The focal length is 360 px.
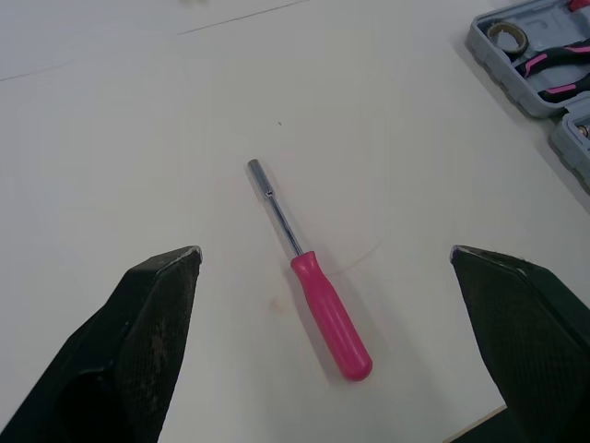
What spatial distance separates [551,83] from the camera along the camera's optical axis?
0.325m

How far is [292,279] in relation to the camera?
25.6 cm

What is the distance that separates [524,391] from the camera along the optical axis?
0.236 feet

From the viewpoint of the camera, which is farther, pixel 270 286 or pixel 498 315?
pixel 270 286

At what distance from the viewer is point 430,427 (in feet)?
0.737

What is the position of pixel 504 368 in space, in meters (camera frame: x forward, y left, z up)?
(0.078, -0.046, -0.032)

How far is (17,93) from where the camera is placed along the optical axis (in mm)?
310

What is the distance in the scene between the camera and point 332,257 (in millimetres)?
263

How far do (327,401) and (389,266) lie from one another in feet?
0.330

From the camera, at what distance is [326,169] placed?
0.952ft

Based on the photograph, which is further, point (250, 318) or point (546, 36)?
point (546, 36)

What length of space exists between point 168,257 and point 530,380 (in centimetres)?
8.3

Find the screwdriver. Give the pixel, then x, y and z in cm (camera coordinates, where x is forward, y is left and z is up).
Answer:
[313, 287], at (23.9, -1.2, -4.3)

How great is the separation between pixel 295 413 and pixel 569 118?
31.2cm

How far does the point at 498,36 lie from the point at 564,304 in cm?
36.9

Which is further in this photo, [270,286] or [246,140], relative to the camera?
[246,140]

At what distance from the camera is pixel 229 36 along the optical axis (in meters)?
0.345

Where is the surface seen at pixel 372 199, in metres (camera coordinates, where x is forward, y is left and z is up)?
(0.282, -0.059, 0.017)
